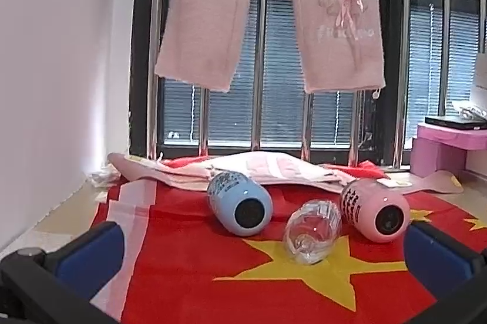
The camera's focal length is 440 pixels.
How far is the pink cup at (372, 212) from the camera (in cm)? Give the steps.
Physical span ≈ 7.7 cm
Opposite edges: (357, 229), (393, 189)
Apparent span = √((393 - 357)² + (229 - 189)²) = 54 px
Depth = focal length × physical span / apparent span = 440 × 7.7 / 54 = 62.7 cm
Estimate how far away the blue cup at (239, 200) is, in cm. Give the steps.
Physical span ≈ 7.7 cm
Opposite edges: (219, 221), (257, 183)
Apparent span = √((257 - 219)² + (221 - 183)²) = 54 px
Depth = focal length × physical span / apparent span = 440 × 7.7 / 54 = 62.7 cm
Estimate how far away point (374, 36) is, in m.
1.030
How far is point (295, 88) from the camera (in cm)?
113.4
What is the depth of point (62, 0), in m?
0.696
